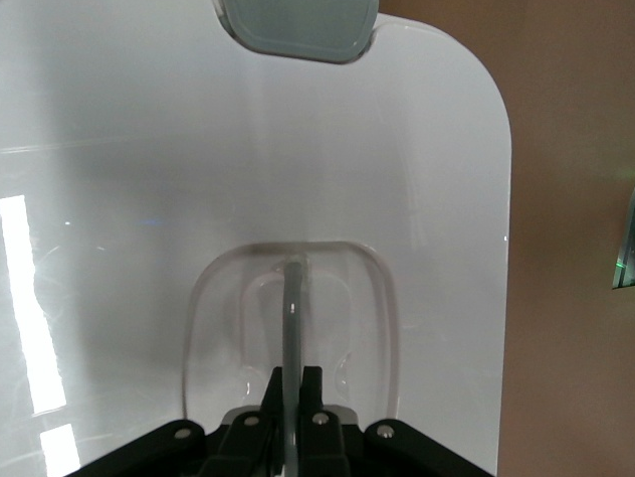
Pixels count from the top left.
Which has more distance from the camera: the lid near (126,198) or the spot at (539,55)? The spot at (539,55).
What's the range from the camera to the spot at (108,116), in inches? ~6.7in.
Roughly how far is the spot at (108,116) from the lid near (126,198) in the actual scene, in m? ~0.048m.
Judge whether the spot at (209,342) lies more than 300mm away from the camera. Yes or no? No.
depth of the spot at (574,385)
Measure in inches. ~23.0in.
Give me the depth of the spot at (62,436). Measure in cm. ~16.3cm.
